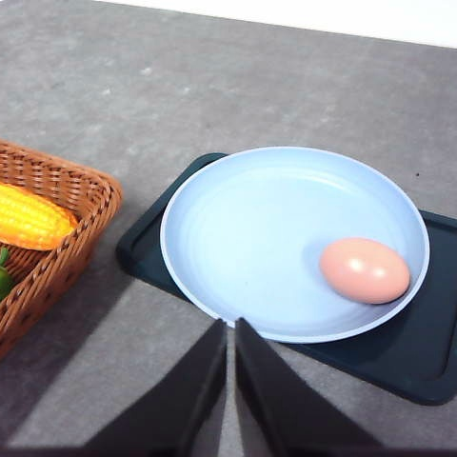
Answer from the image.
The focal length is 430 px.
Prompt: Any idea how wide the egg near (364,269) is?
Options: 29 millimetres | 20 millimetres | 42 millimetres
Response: 42 millimetres

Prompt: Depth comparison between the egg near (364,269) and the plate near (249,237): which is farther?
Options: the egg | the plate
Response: the plate

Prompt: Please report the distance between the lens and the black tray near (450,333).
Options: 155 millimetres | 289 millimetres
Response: 289 millimetres

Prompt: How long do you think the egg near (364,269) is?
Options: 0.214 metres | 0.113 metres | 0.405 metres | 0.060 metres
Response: 0.060 metres

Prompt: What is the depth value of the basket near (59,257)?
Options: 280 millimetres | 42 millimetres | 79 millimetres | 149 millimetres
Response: 280 millimetres

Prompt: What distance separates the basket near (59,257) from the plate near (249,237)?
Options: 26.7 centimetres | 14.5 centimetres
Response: 14.5 centimetres

